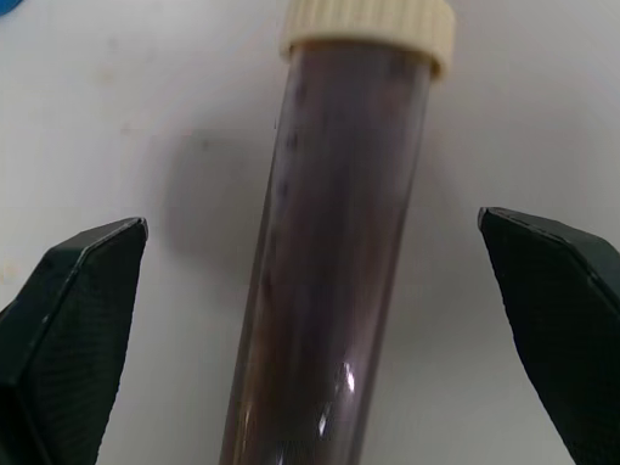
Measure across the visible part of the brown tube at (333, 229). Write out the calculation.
True span ≈ 2.8 cm
Opposite edges: (261, 219), (400, 239)
Span in the image = √((400 − 261)² + (239 − 219)²) = 140 px
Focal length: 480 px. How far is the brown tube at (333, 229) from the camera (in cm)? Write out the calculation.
Depth = focal length × true span / span in the image = 480 × 2.8 / 140 = 9.6 cm
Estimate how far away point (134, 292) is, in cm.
9.1
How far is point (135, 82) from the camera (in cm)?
12.8
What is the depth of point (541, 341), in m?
0.08
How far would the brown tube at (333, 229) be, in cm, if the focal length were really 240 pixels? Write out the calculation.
Depth = focal length × true span / span in the image = 240 × 2.8 / 140 = 4.8 cm
